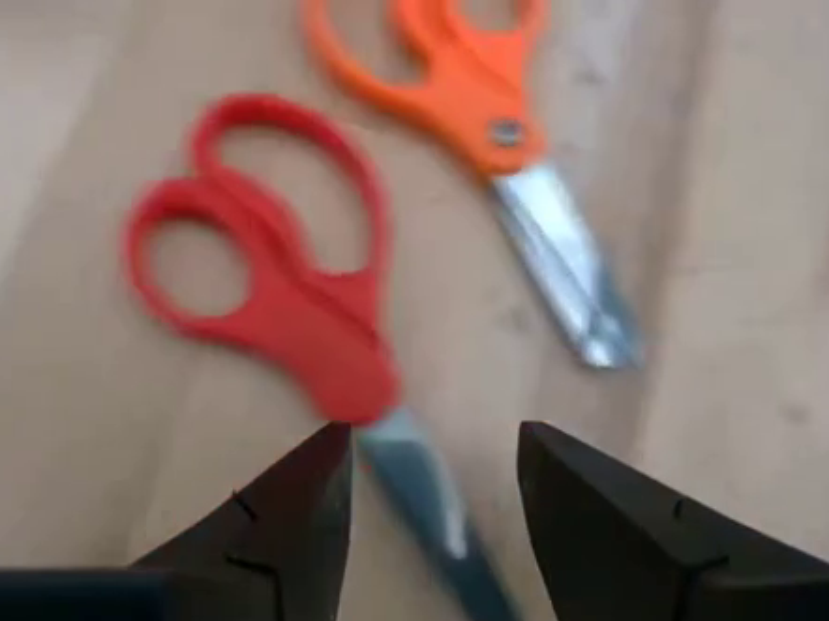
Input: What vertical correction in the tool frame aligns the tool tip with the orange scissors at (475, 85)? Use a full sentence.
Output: In the gripper's own frame, the vertical correction needed to align with the orange scissors at (475, 85) is 0.062 m up.
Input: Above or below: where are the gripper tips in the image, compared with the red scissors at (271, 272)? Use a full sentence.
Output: In the image, the gripper tips are below the red scissors at (271, 272).
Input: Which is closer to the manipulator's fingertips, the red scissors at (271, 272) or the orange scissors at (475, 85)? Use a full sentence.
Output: From the fingertips, the nearer of the red scissors at (271, 272) and the orange scissors at (475, 85) is the red scissors.
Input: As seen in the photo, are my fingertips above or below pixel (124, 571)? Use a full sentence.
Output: The fingertips appear above pixel (124, 571) in the photo.
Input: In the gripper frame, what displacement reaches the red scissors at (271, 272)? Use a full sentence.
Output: The hand-frame displacement from the fingertips to the red scissors at (271, 272) is 0.032 m left, 0.025 m up and 0.026 m forward.
